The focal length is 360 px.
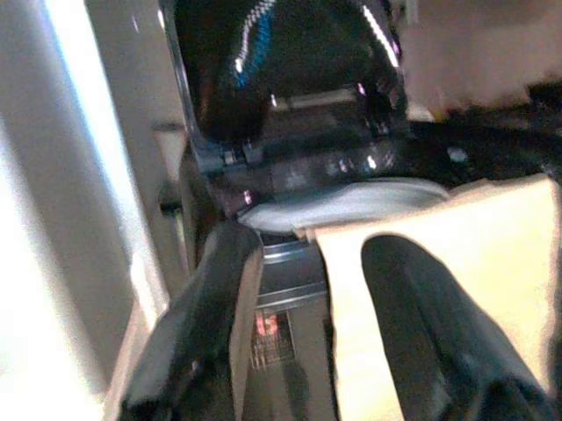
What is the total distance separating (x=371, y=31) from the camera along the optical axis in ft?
2.048

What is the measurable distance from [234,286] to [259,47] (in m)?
0.587

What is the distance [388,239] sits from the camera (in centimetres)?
9.3

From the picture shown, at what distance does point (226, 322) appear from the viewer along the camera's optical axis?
0.210 feet

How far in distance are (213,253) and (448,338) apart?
0.161 feet

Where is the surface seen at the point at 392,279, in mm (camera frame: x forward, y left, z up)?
(81, -25, -16)

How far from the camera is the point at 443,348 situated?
0.061 metres

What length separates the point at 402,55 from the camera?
2.232ft

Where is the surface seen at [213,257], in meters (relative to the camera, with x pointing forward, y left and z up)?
(0.079, 0.015, -0.010)

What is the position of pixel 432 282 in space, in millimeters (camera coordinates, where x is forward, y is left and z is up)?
(71, -30, -15)

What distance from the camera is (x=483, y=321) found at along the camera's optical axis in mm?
65

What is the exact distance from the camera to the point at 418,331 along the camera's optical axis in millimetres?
67

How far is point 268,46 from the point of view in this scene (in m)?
0.589

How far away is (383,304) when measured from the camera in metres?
0.087
